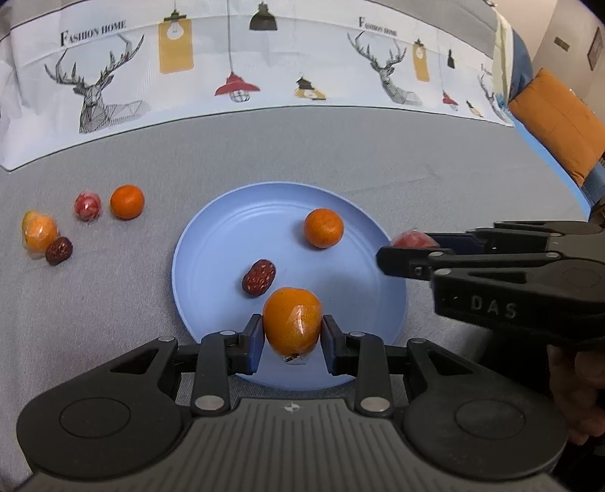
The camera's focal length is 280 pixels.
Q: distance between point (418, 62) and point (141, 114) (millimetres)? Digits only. 690
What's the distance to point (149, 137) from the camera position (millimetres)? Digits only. 331
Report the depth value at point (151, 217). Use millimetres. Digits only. 260
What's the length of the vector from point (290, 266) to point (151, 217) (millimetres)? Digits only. 150
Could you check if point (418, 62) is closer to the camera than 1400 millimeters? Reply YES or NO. YES
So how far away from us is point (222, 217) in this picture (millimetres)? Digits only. 256
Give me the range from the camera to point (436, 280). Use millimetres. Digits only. 107
